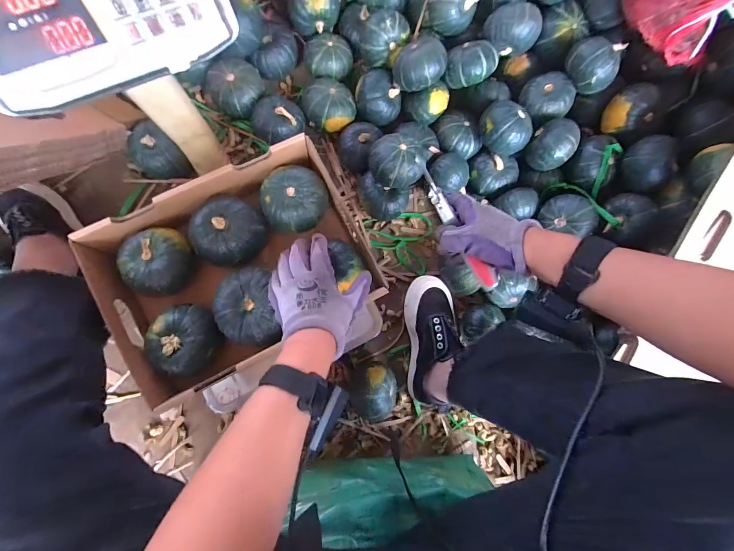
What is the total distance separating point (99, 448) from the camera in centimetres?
30.6

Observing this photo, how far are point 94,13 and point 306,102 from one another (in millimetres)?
335

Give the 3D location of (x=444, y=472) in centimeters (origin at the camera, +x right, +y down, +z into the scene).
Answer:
(12.5, 31.8, 52.5)

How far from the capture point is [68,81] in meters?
0.311

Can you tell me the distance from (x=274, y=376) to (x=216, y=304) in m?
0.185

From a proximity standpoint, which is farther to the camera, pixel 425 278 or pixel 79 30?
pixel 425 278

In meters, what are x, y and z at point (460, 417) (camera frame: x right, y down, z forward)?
(0.175, 0.266, 0.611)

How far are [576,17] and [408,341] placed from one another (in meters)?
0.637

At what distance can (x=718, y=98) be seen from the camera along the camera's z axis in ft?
1.657

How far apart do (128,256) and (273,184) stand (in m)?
0.215

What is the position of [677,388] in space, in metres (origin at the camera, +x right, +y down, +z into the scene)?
(0.285, 0.104, 0.299)

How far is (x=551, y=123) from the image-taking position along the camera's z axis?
55.8cm

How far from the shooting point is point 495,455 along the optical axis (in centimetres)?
61.4

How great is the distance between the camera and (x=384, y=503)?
0.420 meters

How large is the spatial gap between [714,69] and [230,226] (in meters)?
0.795

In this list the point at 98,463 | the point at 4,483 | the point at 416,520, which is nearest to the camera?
the point at 4,483

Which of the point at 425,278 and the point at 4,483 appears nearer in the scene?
the point at 4,483

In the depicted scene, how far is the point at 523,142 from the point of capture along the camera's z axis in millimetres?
567

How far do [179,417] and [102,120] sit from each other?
51.0 centimetres

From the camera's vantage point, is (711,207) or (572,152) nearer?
(711,207)

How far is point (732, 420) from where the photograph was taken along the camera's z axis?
9.50 inches

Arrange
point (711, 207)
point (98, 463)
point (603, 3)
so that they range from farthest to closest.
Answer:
point (603, 3) → point (711, 207) → point (98, 463)

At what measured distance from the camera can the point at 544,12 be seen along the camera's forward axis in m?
0.565
